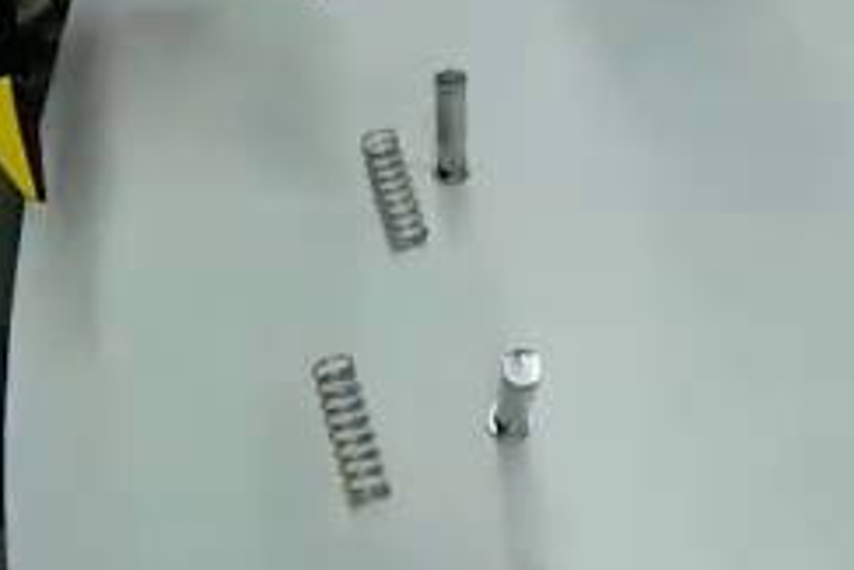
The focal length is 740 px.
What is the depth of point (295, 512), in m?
0.254
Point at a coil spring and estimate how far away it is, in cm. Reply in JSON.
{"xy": [348, 424], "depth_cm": 26.4}
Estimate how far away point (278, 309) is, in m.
0.277
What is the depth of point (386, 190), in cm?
29.4
